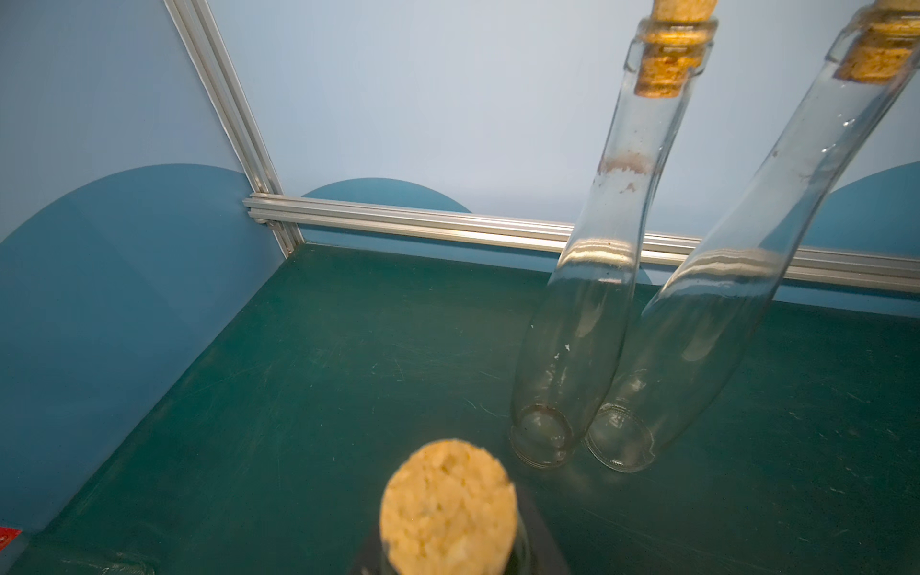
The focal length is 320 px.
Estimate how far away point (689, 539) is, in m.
0.284
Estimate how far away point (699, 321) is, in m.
0.195
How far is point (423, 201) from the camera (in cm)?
52.5
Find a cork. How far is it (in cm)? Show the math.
Pixel: (448, 508)
Edge pixels: (380, 506), (517, 506)
Size in the image = 517 - 380 = 137 px
Actual size ≈ 3.1 cm
Depth = focal length · actual size / size in the image = 320 · 3.1 / 137 = 7.2 cm
